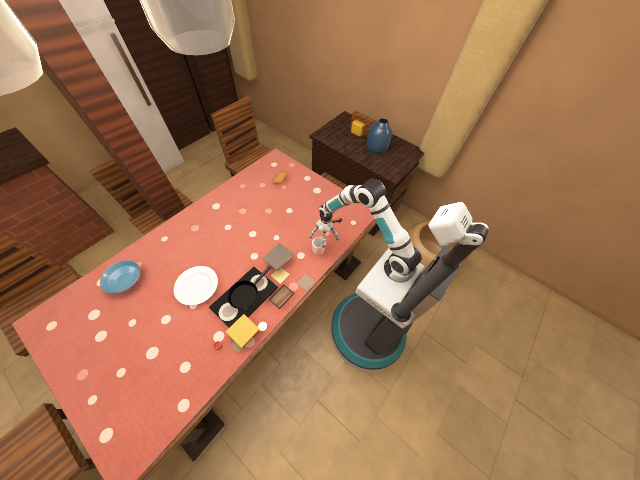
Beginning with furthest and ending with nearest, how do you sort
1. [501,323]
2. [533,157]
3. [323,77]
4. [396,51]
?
1. [323,77]
2. [501,323]
3. [396,51]
4. [533,157]

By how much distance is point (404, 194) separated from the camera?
9.046 feet

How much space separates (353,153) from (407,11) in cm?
104.1

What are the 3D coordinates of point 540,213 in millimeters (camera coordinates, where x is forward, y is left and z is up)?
(2160, -1859, 223)

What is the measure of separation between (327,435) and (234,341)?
1077 mm

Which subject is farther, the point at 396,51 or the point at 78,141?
the point at 78,141

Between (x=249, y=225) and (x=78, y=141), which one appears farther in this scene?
(x=78, y=141)

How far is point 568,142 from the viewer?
1753 mm

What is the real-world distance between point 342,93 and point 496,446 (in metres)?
3.282

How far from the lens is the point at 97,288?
5.148 ft

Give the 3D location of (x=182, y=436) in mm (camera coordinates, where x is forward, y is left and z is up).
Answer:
(1213, 651, -931)

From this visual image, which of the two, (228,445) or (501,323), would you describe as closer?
(228,445)

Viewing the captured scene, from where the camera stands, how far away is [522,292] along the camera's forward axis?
8.271ft

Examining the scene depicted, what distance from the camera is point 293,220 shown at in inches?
75.39

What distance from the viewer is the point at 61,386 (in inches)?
50.68

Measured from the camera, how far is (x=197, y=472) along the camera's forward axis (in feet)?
5.607

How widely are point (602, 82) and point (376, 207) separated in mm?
1652

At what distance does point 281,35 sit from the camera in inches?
105.31

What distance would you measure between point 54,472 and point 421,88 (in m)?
3.415

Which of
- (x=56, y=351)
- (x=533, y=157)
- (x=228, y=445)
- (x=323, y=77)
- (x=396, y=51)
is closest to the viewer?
(x=56, y=351)

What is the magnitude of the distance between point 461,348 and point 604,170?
1640 mm

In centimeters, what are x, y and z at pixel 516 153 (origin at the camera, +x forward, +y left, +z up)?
(199.3, -152.8, 67.3)

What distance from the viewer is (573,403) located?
79.52 inches
